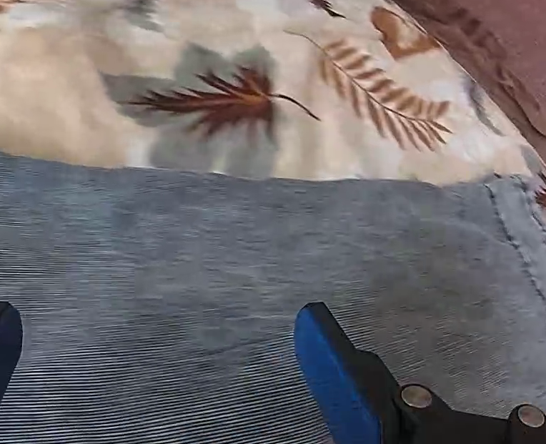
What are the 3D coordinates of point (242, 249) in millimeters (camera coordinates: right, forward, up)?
(-13, 194, -12)

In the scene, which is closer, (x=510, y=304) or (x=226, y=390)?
(x=226, y=390)

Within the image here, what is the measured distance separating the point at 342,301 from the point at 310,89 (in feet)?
0.606

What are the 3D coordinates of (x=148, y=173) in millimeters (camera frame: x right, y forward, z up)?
(-57, 195, 22)

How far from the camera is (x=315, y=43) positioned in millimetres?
371

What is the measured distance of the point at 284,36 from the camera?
353 mm

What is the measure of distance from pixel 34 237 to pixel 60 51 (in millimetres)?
128

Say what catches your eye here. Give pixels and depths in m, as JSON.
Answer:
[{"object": "pants", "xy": [129, 274], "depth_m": 0.169}, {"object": "leaf-print blanket", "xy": [86, 46], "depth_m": 0.238}]

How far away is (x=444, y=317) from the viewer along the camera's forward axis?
0.208 metres

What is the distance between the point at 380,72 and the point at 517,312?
25.3 cm

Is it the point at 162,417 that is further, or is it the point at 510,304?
the point at 510,304

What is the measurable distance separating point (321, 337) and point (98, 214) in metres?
0.119

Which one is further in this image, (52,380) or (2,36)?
(2,36)

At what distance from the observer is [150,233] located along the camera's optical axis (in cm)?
17.9

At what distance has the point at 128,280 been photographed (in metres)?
0.168

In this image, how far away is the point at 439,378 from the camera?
186mm

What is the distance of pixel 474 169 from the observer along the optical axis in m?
0.351

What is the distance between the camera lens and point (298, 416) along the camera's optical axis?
15.2cm
